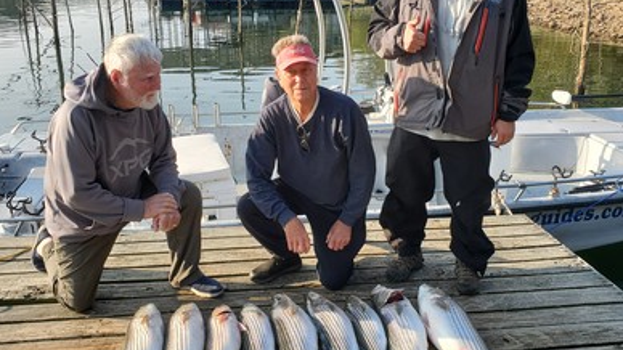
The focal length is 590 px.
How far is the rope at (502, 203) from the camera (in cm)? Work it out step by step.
Edge pixels: (495, 188), (511, 215)
Actual span ≈ 29.7 cm
Span in the image = √((511 − 495)² + (215 − 188)²) = 31 px
Depth = focal length × actual span / span in the image = 590 × 29.7 / 31 = 565.3 cm
